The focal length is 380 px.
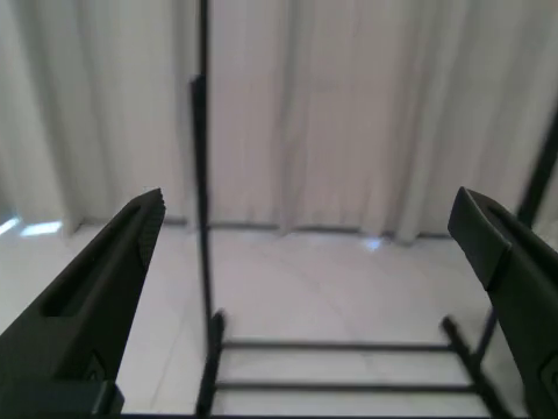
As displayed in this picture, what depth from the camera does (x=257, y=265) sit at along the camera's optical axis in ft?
4.826

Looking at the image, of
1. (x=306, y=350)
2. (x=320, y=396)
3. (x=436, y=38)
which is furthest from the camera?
(x=436, y=38)

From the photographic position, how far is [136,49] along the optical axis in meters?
1.416

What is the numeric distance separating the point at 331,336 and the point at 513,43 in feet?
4.129

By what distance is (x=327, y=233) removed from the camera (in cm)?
171.8

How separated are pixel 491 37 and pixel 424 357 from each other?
3.838 ft

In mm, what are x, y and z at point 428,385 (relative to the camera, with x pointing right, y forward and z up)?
(393, 984, -463)

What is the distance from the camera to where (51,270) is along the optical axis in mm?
1361

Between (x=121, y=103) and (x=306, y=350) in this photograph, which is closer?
(x=306, y=350)

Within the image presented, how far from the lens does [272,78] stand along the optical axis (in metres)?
1.477

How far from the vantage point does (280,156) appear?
1.582 m

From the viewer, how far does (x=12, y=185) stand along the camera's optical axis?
155.6 centimetres

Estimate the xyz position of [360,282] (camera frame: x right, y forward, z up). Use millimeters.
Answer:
(308, 1408, -271)

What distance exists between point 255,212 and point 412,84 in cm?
83.6

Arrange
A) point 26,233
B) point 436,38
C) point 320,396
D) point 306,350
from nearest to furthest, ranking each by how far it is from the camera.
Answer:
point 320,396, point 306,350, point 436,38, point 26,233

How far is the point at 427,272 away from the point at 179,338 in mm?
965

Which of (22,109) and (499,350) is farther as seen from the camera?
(22,109)

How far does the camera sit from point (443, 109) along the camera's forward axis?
1.466 m

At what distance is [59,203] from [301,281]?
105.4 cm

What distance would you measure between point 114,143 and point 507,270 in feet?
5.461

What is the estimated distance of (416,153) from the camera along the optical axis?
151.3 centimetres

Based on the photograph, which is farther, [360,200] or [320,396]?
[360,200]

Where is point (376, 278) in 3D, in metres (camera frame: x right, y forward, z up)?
(0.369, 1.429, -0.262)
